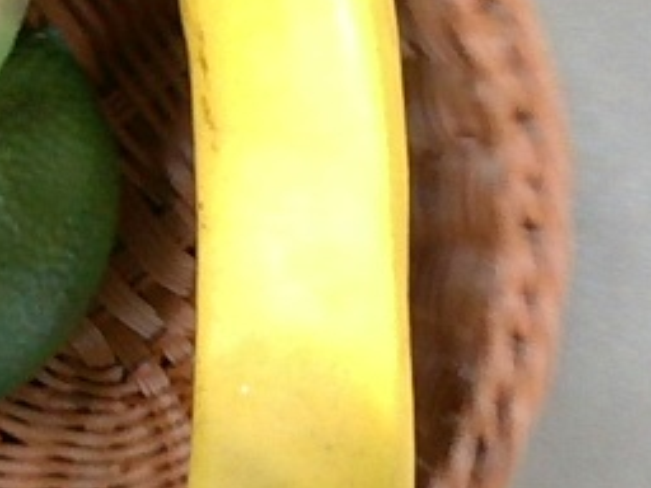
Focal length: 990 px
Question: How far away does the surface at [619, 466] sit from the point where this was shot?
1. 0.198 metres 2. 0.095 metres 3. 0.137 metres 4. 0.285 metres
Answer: 4

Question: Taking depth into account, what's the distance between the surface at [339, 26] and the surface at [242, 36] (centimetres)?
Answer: 1.3 centimetres

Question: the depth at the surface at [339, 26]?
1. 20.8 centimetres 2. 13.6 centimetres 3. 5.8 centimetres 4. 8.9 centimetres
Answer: 2

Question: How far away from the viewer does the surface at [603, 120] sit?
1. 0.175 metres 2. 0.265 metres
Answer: 2

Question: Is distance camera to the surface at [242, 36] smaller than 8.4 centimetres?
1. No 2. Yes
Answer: 1

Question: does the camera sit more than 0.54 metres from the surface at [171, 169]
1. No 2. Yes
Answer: 1

